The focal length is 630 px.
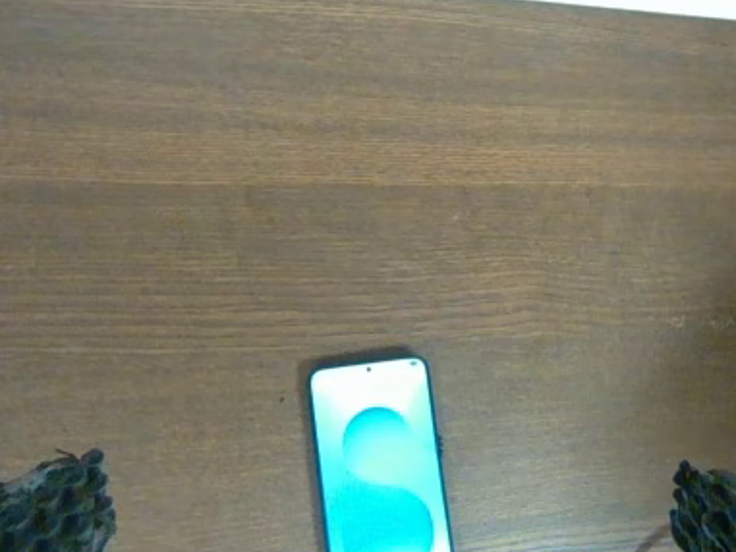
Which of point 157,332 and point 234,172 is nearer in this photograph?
point 157,332

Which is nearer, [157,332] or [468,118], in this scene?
[157,332]

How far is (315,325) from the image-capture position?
396 millimetres

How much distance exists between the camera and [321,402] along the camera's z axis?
38.0cm

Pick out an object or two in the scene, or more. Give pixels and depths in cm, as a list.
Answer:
- phone [387,520]: 37.3 cm

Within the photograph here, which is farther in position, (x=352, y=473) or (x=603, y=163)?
(x=603, y=163)

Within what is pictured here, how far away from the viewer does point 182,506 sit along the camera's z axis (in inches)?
14.28

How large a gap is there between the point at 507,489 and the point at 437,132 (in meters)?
0.244

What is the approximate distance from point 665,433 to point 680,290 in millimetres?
105

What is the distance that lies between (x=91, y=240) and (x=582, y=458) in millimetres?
340

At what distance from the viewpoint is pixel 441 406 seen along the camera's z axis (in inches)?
15.78

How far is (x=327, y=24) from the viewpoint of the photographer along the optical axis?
0.435 meters

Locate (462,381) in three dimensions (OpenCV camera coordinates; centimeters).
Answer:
(6.2, 6.9, 40.6)

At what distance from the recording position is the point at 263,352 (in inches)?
15.24

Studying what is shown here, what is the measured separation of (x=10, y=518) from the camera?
0.079m

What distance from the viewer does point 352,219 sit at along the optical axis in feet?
1.354

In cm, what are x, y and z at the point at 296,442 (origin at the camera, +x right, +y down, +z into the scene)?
(-4.2, 10.0, 38.0)

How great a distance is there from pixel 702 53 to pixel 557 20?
130 mm
